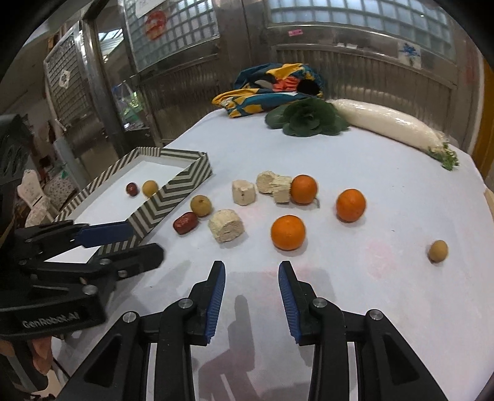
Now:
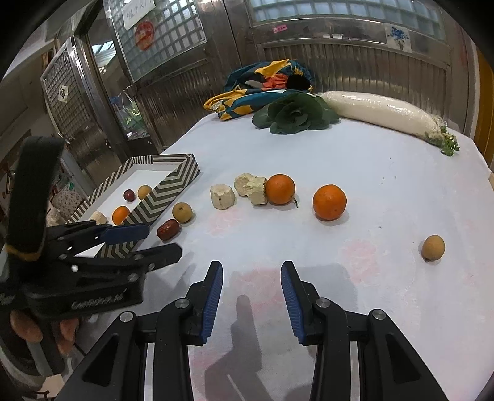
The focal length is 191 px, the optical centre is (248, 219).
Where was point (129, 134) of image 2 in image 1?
[126, 125]
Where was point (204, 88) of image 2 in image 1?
[210, 84]
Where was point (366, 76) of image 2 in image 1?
[374, 88]
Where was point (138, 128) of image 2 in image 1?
[136, 120]
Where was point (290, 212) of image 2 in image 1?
[312, 212]
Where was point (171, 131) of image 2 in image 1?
[171, 125]
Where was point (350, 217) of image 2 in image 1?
[367, 220]
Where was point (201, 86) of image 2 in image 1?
[207, 82]
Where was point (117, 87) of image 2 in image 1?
[118, 77]
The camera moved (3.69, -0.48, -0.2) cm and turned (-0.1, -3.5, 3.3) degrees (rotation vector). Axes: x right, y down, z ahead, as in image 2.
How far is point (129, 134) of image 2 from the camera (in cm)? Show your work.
In image 1: (126, 125)
Lens distortion: too large to triangulate
Depth: about 154.3 cm
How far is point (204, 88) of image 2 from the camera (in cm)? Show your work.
In image 1: (210, 84)
Lens distortion: too large to triangulate
Depth: about 66.1 cm
